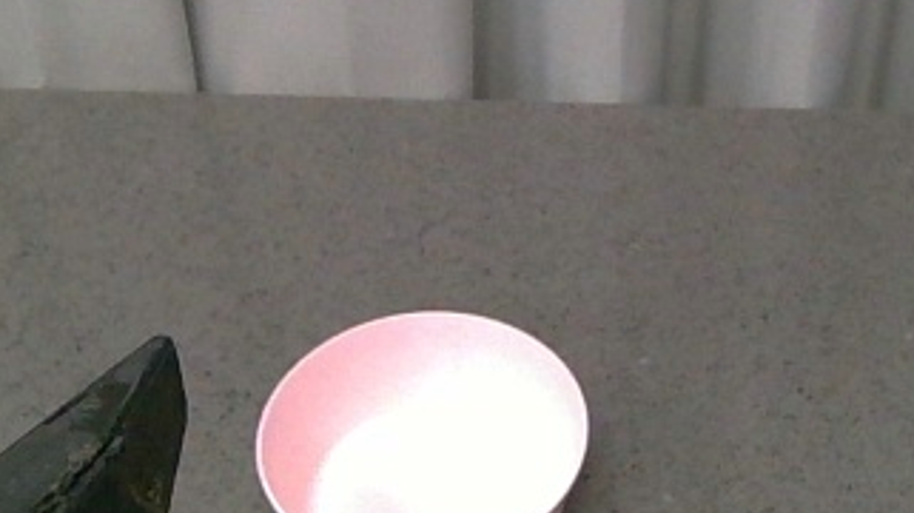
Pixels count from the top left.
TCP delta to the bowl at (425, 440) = 5 centimetres to the left, 28 centimetres down, 26 centimetres forward
